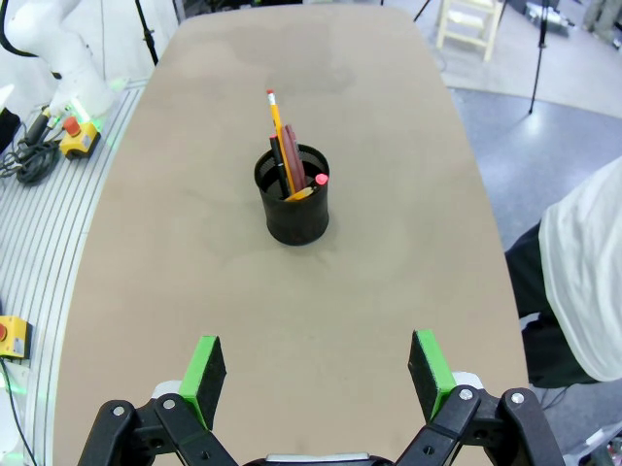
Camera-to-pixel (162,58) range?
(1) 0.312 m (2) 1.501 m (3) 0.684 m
3

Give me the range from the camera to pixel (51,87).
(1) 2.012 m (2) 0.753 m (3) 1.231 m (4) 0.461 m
3

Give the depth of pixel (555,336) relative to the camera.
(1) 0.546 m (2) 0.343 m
1

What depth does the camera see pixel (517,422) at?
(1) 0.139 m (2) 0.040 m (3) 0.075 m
3

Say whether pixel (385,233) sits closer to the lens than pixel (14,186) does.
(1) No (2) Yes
2

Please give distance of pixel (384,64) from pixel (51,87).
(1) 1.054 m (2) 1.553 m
2

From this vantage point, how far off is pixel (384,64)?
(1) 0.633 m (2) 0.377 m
1

